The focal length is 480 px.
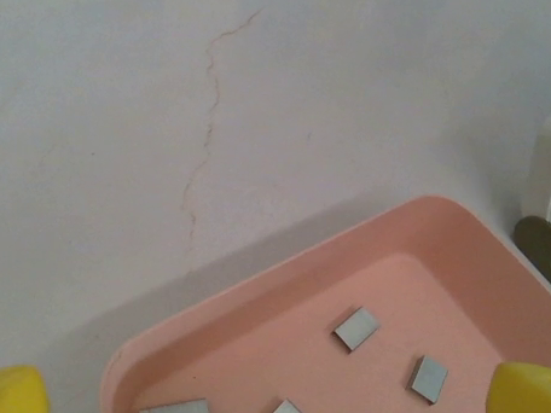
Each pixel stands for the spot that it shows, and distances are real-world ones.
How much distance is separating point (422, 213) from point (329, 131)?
0.310 feet

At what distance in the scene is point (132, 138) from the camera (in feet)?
0.876

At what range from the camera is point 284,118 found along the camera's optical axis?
301 millimetres

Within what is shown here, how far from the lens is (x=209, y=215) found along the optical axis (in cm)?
24.7

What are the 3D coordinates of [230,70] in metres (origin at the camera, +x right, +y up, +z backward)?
(-0.030, 0.091, -0.318)

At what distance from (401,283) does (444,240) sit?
30mm

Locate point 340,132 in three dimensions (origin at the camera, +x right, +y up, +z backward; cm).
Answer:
(4.1, 4.7, -30.3)

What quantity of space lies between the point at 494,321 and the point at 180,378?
0.150 metres

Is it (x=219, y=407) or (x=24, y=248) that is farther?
(x=24, y=248)

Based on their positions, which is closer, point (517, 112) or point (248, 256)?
point (248, 256)

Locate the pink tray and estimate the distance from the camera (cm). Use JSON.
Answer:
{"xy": [235, 321], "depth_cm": 19.7}

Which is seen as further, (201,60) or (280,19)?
(280,19)

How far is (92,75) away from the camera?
0.290 m

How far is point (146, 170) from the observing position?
0.256 metres

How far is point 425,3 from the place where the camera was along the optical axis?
421 millimetres

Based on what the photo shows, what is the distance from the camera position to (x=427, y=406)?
209mm

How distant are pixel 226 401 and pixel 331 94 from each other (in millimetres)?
211

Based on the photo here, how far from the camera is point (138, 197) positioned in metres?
0.245
